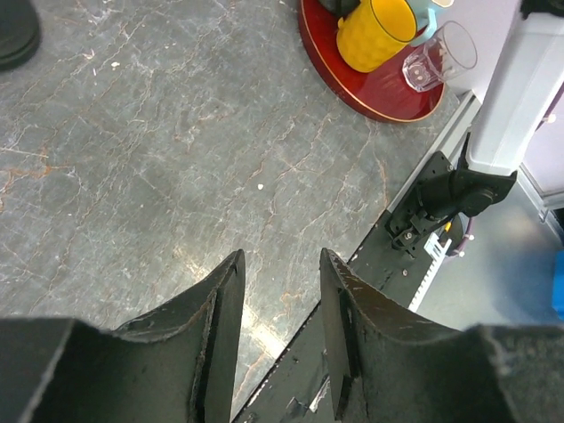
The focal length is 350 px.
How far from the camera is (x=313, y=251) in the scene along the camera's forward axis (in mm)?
436

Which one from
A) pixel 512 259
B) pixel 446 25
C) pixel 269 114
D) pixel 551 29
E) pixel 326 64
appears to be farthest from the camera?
pixel 512 259

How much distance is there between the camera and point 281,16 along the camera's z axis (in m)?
0.499

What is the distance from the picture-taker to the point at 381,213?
506mm

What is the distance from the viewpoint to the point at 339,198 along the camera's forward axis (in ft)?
1.559

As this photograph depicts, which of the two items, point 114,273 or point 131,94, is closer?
point 114,273

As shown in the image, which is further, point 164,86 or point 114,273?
point 164,86

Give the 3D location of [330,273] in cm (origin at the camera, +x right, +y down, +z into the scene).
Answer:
(1.6, 2.0, 11.3)

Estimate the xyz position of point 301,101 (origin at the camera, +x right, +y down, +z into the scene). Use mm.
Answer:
(26, -151, 481)

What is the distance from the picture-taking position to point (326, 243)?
448 millimetres

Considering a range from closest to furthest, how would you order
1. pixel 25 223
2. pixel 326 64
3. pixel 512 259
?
pixel 25 223 < pixel 326 64 < pixel 512 259

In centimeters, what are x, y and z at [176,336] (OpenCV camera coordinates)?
(-1.9, 2.2, 6.1)

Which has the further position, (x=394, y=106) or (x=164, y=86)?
(x=394, y=106)

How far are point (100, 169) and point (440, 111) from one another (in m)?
0.570

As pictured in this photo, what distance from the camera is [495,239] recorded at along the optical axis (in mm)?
623

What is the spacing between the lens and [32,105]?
325 mm

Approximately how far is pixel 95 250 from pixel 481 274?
0.576m

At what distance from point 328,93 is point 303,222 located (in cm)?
20.2

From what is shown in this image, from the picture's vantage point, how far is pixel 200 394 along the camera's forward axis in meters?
0.069

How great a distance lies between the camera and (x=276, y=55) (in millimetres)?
479

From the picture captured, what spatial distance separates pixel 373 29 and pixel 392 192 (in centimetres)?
22.9

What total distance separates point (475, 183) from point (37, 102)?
489 millimetres

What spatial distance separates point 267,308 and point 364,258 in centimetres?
15.7
